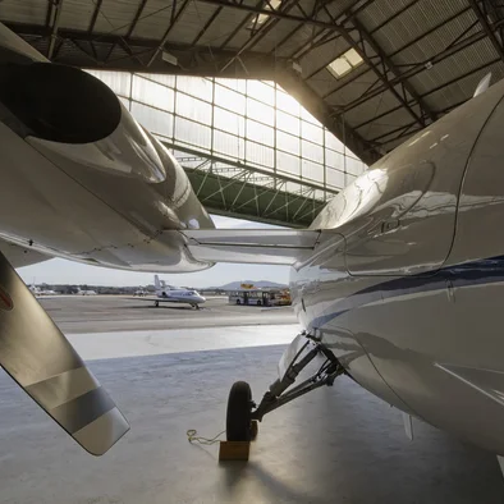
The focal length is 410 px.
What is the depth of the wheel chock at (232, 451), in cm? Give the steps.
Opposite edges: (218, 450), (249, 451)
Physical size ≈ 30.0 cm
Size in the image = √((249 - 218)² + (451 - 450)²) = 31 px
Depth = focal length · physical size / size in the image = 410 · 30.0 / 31 = 396.8 cm
